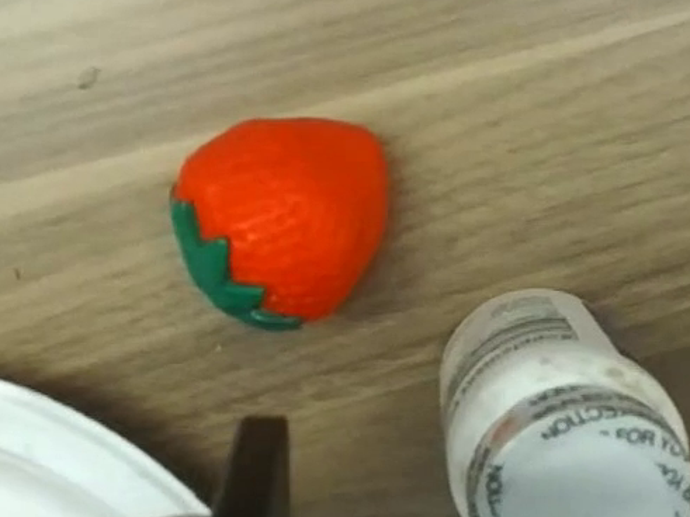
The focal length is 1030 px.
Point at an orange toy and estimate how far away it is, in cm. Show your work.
Location: (300, 211)
Endpoints: (173, 224), (388, 224)
Span in pixels = 388 − 173 = 215 px
Physical span ≈ 4.6 cm
Depth = focal length × physical span ÷ span in pixels = 1030 × 4.6 ÷ 215 = 22.0 cm
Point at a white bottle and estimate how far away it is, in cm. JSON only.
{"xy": [581, 492], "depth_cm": 17.4}
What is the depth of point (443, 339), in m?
0.257
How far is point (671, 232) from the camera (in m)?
0.249
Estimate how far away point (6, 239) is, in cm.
25.4
